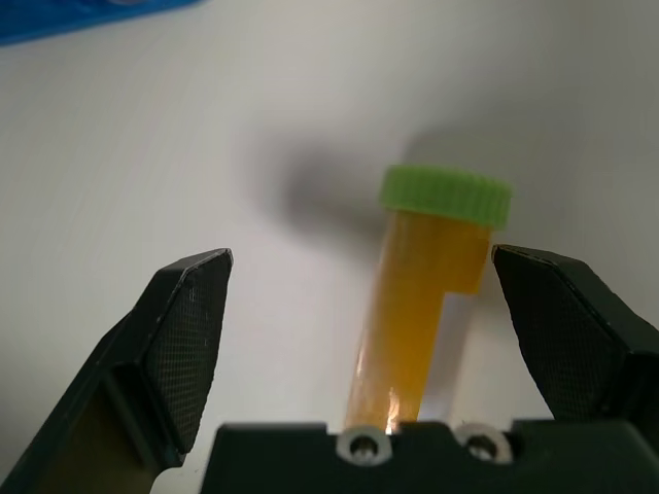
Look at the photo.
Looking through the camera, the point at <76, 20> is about 15.4 centimetres away.
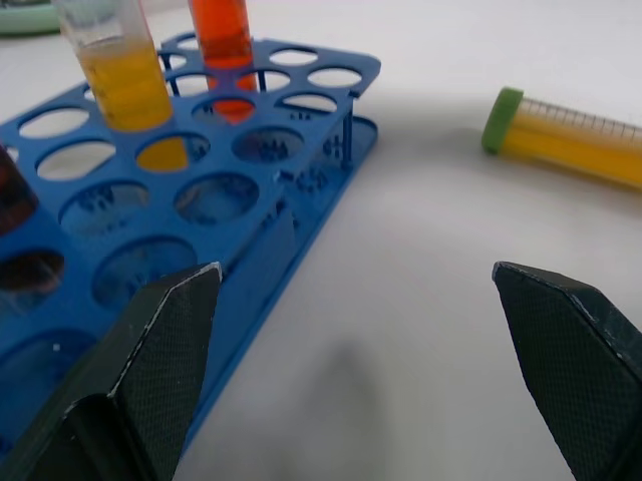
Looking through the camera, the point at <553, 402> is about 7.7 centimetres away.
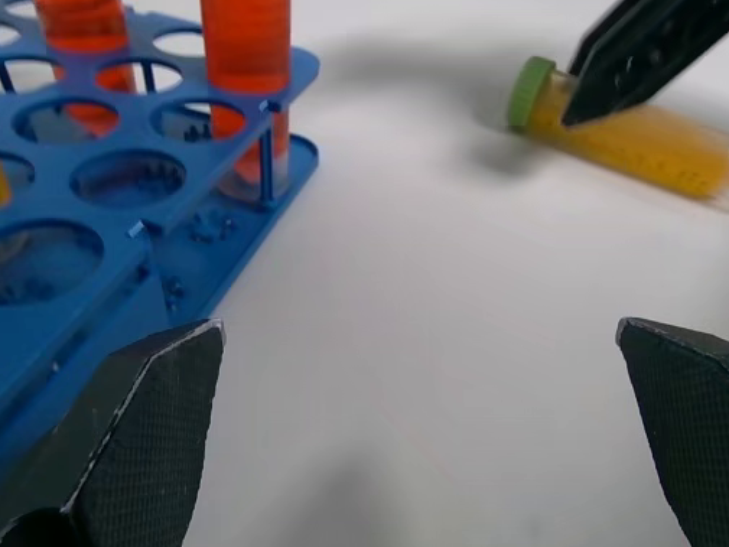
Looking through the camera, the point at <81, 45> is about 20.0 centimetres away.
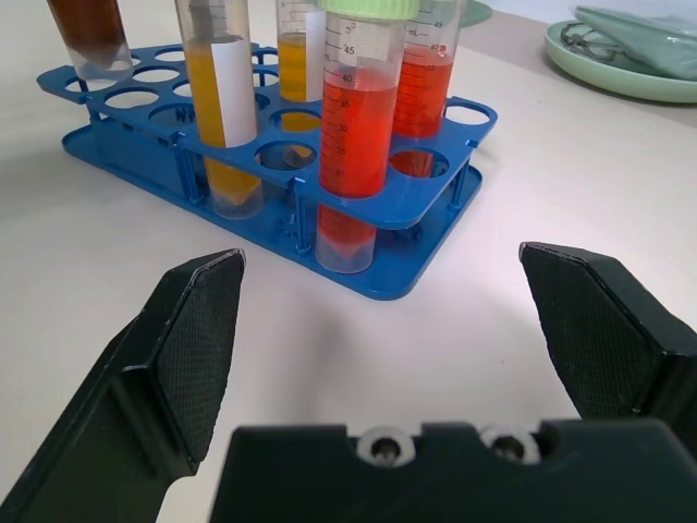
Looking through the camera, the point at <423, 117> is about 21.4 centimetres away.
